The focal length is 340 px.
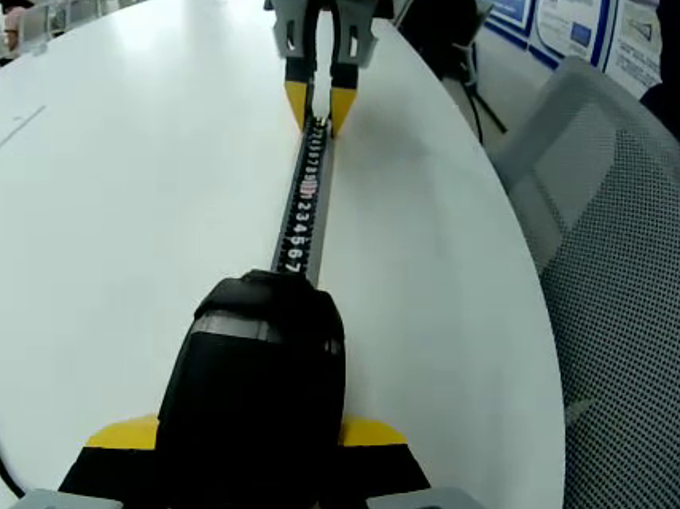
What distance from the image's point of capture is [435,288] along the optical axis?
0.203 meters

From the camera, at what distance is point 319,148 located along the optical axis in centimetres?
26.5

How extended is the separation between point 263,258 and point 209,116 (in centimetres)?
19.4

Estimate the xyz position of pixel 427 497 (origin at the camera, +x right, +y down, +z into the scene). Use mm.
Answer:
(24, 54, 62)

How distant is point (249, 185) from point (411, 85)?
327mm

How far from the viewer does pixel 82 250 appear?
0.175 metres

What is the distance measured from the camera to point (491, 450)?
14.2 cm

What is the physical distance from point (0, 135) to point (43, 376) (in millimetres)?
399

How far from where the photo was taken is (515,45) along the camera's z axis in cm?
168.7

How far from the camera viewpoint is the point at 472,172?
0.984 ft

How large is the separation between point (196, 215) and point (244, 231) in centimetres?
3.7

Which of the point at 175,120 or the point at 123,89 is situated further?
the point at 123,89

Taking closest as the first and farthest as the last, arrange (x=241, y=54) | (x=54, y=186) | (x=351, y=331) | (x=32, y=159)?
(x=351, y=331) < (x=54, y=186) < (x=32, y=159) < (x=241, y=54)

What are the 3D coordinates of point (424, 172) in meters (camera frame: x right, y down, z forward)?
(0.076, -0.070, 0.284)

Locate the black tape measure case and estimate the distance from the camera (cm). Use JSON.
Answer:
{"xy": [252, 393], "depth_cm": 7.0}

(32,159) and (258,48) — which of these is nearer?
(32,159)

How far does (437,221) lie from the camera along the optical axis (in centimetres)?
24.3

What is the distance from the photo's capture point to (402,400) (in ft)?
0.508
